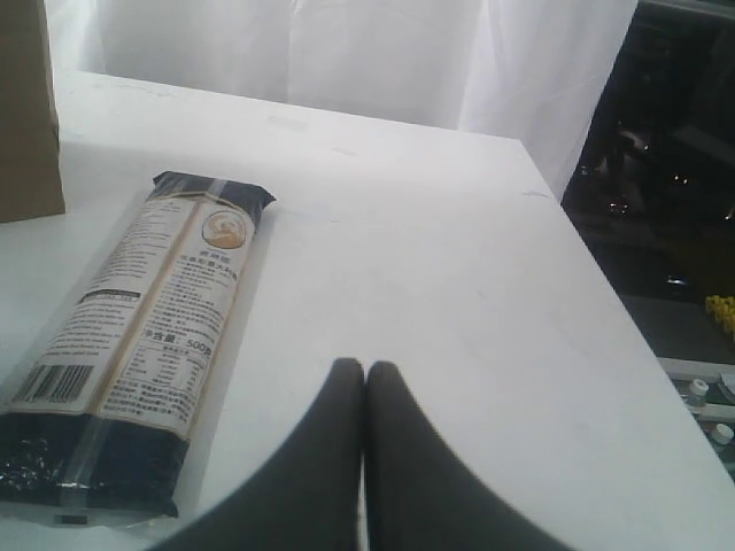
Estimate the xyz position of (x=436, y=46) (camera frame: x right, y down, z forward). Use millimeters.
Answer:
(89, -257, 715)

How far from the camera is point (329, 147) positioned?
63.8 cm

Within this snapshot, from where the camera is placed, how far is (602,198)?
82.46 inches

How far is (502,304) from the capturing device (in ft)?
1.450

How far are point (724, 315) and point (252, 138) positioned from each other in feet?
5.043

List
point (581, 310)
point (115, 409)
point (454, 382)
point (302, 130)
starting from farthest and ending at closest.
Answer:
1. point (302, 130)
2. point (581, 310)
3. point (454, 382)
4. point (115, 409)

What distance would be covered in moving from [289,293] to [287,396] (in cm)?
9.7

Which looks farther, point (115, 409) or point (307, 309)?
point (307, 309)

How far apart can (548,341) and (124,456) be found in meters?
0.288

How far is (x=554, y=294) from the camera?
0.464 m

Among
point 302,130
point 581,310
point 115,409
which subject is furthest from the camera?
point 302,130

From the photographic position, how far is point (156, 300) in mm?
338

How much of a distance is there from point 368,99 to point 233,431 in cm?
53.8

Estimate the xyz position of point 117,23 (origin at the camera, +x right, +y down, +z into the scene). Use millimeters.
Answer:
(-308, -282, 709)

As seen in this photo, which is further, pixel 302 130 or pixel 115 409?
pixel 302 130

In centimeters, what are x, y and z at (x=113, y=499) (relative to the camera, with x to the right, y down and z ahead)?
(-11.0, 10.8, 24.8)

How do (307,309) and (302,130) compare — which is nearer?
(307,309)

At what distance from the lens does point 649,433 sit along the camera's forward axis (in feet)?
1.164

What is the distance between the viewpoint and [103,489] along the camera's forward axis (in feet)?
0.809

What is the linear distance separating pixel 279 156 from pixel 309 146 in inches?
1.86

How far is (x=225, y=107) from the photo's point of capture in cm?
68.7

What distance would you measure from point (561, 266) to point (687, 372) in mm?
127

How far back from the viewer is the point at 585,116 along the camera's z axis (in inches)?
28.82
